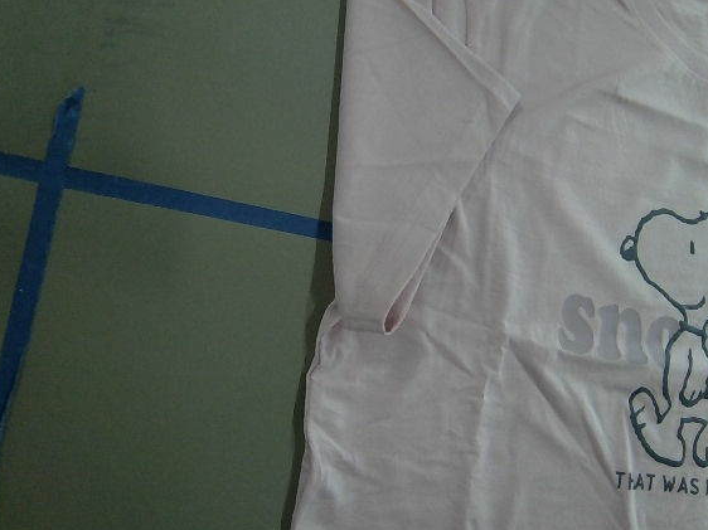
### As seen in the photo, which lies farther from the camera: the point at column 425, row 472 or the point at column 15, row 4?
the point at column 425, row 472

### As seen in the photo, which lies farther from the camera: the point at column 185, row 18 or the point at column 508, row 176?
the point at column 508, row 176

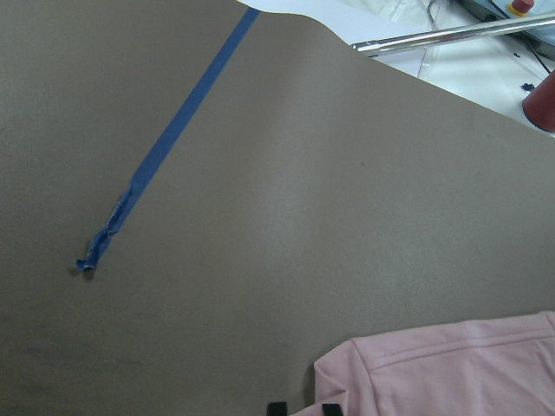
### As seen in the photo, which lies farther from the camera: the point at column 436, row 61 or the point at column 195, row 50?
the point at column 436, row 61

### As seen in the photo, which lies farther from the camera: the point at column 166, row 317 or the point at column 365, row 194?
the point at column 365, row 194

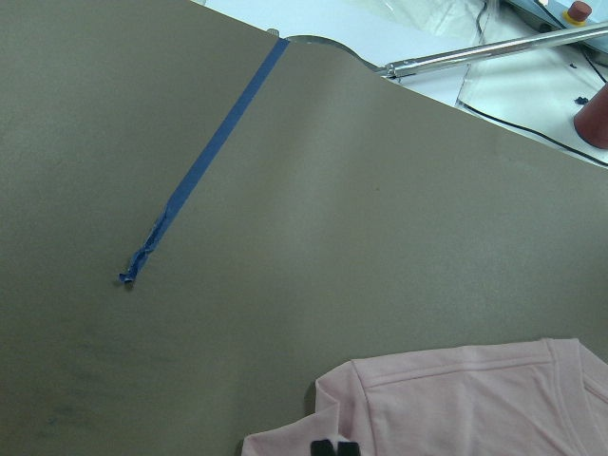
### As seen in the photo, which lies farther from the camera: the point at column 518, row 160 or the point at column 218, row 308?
the point at column 518, row 160

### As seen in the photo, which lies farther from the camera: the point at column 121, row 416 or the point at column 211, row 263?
the point at column 211, row 263

